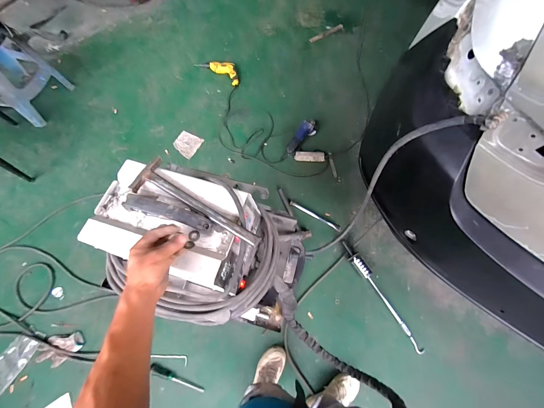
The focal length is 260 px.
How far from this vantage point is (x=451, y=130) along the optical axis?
71.3 cm

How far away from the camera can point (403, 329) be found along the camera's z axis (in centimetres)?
120.9

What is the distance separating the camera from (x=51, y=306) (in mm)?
1230

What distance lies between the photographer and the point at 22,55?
165.5 centimetres

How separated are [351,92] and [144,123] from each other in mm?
1449

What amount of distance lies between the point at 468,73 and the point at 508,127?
26.1 centimetres

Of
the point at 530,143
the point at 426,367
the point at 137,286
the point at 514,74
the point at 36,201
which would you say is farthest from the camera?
the point at 36,201

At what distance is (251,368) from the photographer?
3.891 feet

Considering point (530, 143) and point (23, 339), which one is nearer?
point (530, 143)

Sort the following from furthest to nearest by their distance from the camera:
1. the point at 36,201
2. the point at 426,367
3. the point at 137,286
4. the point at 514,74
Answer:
the point at 36,201, the point at 426,367, the point at 514,74, the point at 137,286

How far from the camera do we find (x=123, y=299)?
39.6 cm

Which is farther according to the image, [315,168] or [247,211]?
[315,168]

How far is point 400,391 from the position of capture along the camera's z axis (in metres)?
1.143

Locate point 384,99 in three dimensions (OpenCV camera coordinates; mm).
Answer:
(449, -416, 1036)

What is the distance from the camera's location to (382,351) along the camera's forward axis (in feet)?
3.966

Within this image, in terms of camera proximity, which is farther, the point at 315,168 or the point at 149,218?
the point at 315,168

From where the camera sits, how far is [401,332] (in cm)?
120.7

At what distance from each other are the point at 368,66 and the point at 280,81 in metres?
0.738

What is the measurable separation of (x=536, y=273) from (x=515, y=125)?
0.422 metres

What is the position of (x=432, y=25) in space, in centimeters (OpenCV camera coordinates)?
(64.3, -71.8, 104.0)

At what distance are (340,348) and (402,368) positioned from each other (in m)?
0.277

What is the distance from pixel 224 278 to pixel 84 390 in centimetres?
28.3

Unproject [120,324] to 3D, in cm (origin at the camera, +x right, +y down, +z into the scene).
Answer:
(-21.5, 17.0, 37.6)
